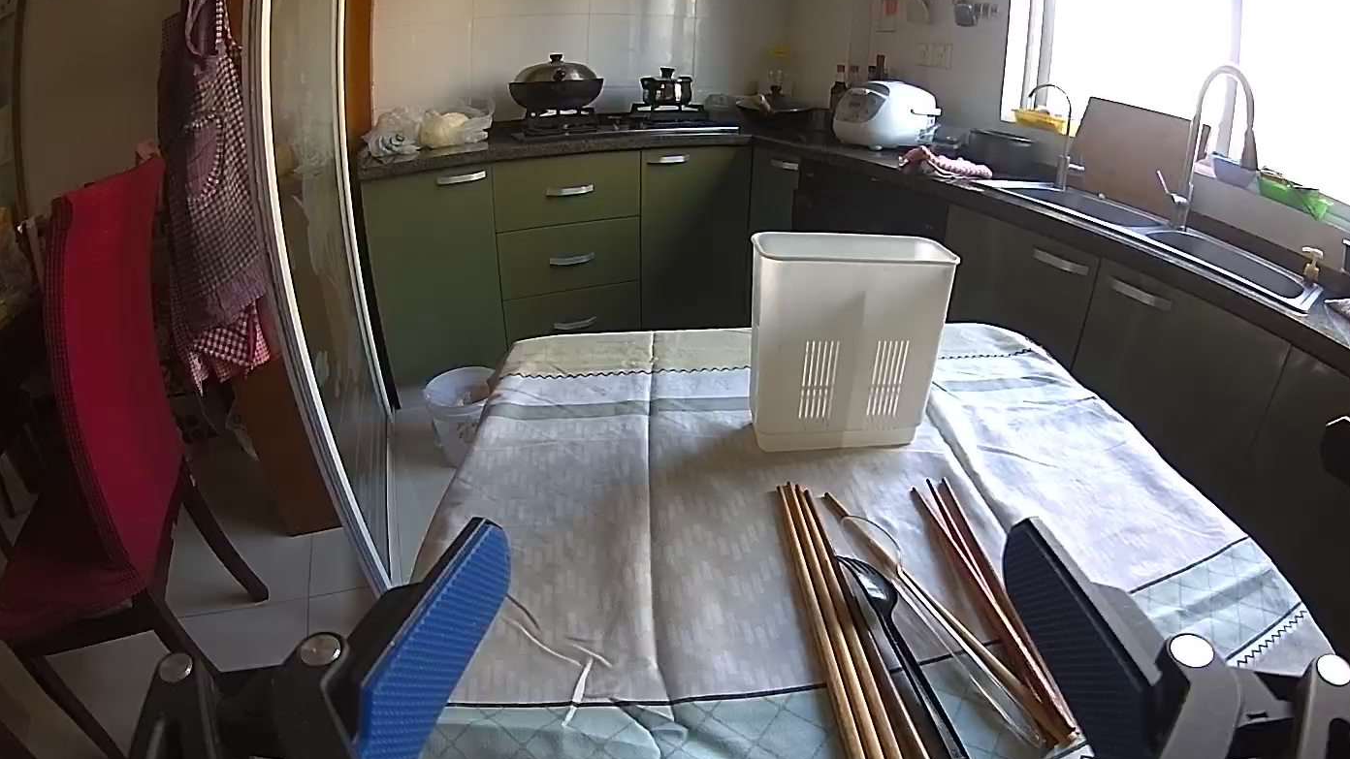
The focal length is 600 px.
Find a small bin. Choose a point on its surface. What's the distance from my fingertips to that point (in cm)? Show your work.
Where the fingertips would meet: at (753, 516), depth: about 13.1 cm
Small bin: at (848, 313), depth: about 40.6 cm
Ahead = object depth - fingertip depth = 40.6 - 13.1 = 27.5 cm
Right of the fingertips: about 6.4 cm
Down from the fingertips: about -6.7 cm
Total distance = sqrt(ahead^2 + right^2 + down^2) = sqrt(27.5^2 + 6.4^2 + (-6.7)^2) = 29.0 cm
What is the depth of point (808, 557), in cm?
35.3
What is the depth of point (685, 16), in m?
2.112
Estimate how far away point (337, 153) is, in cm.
115.7
